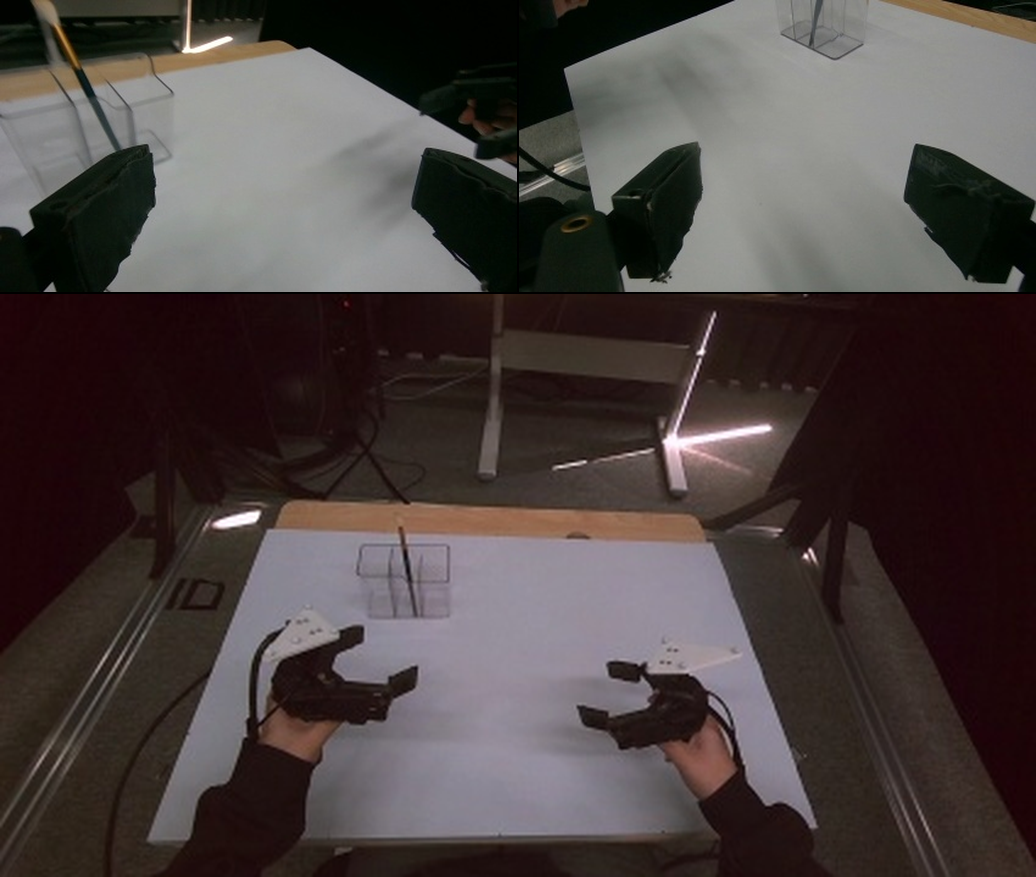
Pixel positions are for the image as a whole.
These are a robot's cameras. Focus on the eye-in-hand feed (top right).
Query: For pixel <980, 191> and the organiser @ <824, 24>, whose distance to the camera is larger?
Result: The organiser @ <824, 24>.
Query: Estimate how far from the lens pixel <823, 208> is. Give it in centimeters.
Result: 21.5 centimetres.
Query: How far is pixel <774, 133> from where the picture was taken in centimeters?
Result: 28.0 centimetres.
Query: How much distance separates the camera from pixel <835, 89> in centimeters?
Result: 31.2 centimetres.
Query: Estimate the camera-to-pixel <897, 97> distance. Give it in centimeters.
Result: 28.7 centimetres.
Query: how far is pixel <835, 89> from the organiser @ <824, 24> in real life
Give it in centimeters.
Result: 9.6 centimetres.
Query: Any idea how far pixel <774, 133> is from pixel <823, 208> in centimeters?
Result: 10.0 centimetres.
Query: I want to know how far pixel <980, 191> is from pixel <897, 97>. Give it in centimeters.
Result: 24.7 centimetres.
